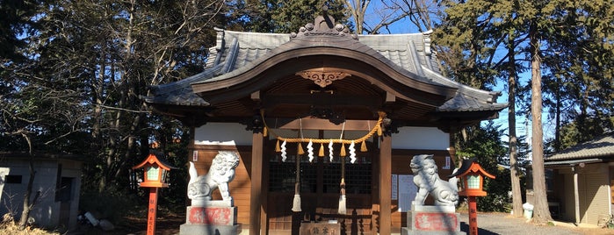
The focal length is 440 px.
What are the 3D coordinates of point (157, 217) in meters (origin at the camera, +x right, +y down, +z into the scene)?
(-6.71, 4.52, 19.92)

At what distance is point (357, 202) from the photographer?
1015 centimetres

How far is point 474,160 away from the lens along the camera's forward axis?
7.85 m

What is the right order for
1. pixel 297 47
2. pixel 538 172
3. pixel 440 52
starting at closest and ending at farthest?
pixel 297 47 < pixel 538 172 < pixel 440 52

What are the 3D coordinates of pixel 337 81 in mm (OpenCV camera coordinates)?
(590, -683, 8508)

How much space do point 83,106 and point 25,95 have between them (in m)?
2.50

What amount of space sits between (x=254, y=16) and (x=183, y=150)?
8.46 m

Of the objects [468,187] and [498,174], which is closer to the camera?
[468,187]

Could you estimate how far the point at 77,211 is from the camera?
12.9 meters

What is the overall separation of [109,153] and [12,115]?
903 cm

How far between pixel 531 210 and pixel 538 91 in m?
5.46

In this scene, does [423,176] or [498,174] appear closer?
[423,176]

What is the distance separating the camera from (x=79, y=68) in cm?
1778

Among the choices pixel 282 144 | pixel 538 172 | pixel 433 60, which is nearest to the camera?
pixel 282 144

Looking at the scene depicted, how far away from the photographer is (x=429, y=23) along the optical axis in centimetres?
3000

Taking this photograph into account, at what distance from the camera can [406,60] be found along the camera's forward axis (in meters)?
11.9

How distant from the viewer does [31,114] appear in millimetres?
11836

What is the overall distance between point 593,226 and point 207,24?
61.5ft

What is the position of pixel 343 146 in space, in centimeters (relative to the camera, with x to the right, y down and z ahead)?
(70, 57, 856)

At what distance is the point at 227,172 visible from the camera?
8414mm

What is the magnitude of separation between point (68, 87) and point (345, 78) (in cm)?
1381

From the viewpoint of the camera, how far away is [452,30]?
1927cm

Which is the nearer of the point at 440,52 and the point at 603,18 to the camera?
the point at 603,18
